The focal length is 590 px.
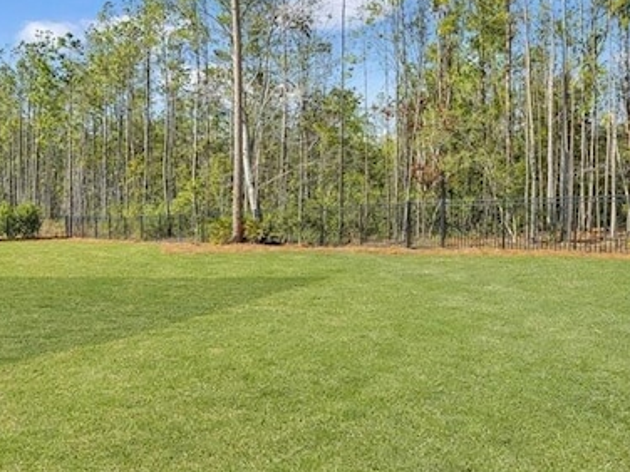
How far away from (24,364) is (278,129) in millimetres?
16647

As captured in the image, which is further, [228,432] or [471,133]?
[471,133]

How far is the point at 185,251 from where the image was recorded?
1160 centimetres

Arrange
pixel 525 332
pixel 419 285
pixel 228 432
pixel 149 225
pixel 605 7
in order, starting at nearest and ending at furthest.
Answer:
1. pixel 228 432
2. pixel 525 332
3. pixel 419 285
4. pixel 605 7
5. pixel 149 225

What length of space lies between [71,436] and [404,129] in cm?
1645

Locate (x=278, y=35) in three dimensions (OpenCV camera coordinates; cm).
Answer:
(-111, -618, 1782)

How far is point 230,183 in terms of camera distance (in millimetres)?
21707

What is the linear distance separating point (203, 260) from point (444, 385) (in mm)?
6992

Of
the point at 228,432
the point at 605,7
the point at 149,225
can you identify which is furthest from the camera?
the point at 149,225

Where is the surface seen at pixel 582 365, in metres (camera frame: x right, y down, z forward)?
(1.83, 0.89, 4.08)

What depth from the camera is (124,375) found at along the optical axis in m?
3.78

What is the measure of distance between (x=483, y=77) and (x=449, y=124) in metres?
3.07

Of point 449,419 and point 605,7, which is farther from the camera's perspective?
point 605,7

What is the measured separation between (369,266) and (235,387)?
18.3 feet

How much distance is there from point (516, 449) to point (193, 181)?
1840 centimetres

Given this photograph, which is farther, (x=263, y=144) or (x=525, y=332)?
(x=263, y=144)

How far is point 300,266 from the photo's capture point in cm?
901

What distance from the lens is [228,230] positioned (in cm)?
1327

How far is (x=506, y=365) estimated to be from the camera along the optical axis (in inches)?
159

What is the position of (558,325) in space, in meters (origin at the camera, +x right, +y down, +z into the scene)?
(2.14, 0.78, 5.20)

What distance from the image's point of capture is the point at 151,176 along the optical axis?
2684 centimetres

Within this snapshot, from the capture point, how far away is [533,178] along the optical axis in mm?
15572

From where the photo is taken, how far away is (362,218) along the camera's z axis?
1460 cm
